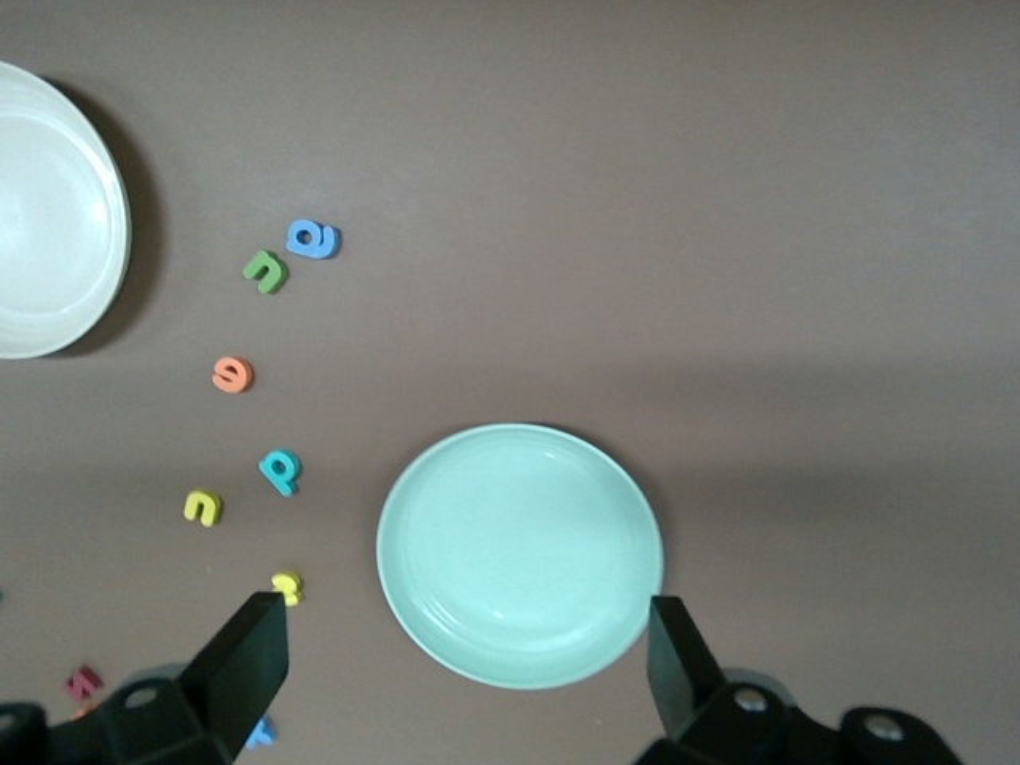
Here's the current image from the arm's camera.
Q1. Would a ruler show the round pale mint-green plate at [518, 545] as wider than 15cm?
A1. yep

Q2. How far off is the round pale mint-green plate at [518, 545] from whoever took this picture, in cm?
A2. 44.9

